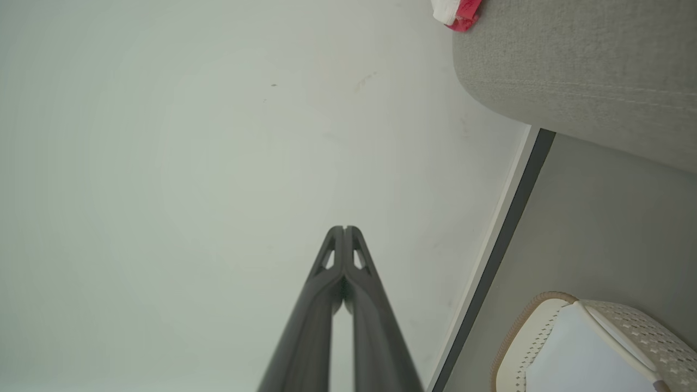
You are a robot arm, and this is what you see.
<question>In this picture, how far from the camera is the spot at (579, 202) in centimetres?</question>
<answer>50.3 cm</answer>
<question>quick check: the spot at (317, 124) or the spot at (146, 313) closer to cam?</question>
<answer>the spot at (317, 124)</answer>
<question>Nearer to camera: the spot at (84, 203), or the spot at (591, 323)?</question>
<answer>the spot at (591, 323)</answer>
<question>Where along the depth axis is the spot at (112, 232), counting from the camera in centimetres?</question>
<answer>59.5 cm</answer>
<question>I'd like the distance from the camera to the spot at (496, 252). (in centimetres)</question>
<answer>67.4 cm</answer>
